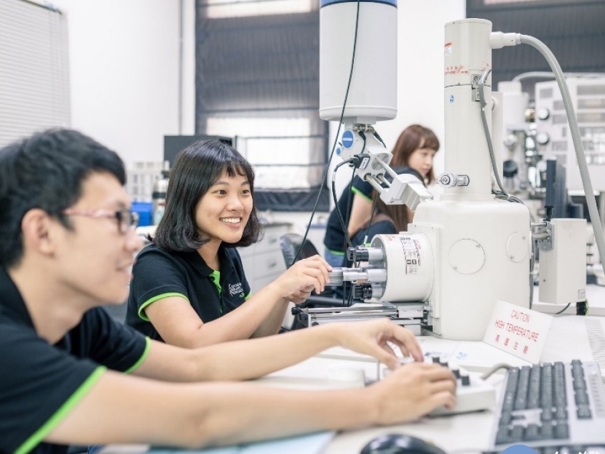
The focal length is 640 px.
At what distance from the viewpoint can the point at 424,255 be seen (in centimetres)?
150

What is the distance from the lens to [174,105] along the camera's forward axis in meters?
4.70

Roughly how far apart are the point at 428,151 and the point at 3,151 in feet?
8.52

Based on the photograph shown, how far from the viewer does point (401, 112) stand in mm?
4254

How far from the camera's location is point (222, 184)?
5.03ft

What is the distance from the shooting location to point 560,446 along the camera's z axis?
2.49 ft

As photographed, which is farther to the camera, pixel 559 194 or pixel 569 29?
pixel 569 29

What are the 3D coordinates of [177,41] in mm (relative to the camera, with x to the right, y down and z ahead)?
(-914, -1353, 4720)

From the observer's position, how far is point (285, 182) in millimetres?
4537

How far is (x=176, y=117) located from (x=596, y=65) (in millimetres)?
2821

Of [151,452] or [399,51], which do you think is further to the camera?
[399,51]

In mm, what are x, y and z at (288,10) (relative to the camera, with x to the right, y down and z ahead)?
(-98, -1498, 4487)

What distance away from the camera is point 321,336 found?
112cm

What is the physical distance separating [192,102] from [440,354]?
152 inches

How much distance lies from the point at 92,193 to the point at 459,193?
1.00 metres

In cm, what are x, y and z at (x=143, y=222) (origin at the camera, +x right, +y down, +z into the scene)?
(-83, -2, 335)

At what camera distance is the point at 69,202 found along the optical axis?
31.6 inches

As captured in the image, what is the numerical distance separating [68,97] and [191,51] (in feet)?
4.48

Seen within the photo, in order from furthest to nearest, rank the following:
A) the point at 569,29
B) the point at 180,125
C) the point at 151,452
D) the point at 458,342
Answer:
the point at 180,125 > the point at 569,29 > the point at 458,342 > the point at 151,452

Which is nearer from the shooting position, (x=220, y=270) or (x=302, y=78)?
(x=220, y=270)

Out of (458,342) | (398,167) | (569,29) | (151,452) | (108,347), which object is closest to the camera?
(151,452)

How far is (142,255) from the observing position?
1.46 meters

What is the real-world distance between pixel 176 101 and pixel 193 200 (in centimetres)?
338
